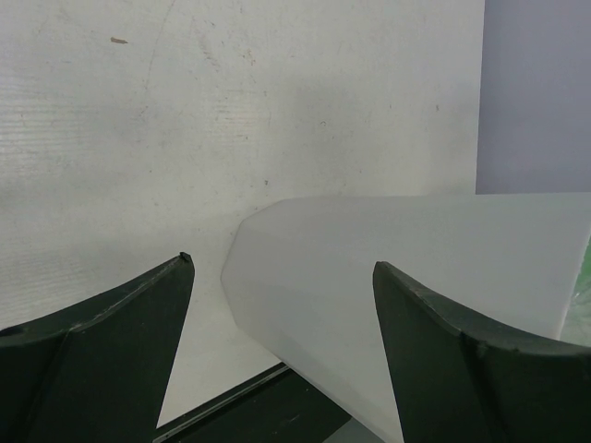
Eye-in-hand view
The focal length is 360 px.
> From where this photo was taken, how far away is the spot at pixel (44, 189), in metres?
0.261 m
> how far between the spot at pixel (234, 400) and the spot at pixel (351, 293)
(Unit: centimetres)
24.9 cm
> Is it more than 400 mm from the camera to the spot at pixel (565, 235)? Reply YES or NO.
NO
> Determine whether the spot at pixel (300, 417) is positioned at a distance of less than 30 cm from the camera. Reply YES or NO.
NO
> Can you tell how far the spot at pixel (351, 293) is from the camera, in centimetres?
23.4 cm
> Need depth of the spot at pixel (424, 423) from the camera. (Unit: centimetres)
9.1 cm
